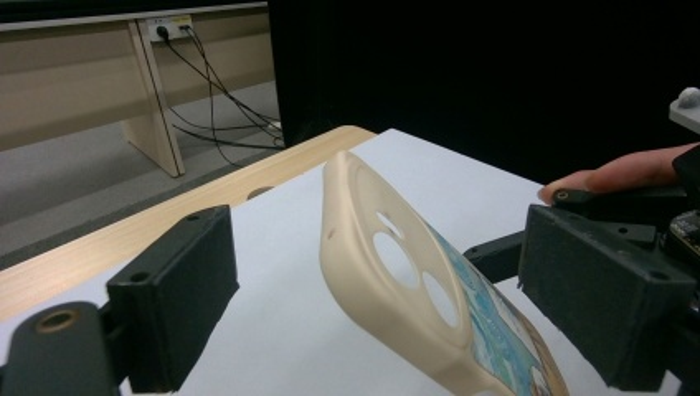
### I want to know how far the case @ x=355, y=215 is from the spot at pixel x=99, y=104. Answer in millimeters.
approx. 1616 millimeters

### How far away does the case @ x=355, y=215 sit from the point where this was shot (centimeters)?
approx. 10.2 centimeters

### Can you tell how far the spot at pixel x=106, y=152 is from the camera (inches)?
approx. 74.7 inches

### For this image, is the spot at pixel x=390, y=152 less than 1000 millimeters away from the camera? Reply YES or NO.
YES

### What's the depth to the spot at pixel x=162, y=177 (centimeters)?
approx. 170.2 centimeters

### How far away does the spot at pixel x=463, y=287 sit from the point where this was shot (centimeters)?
approx. 13.4 centimeters

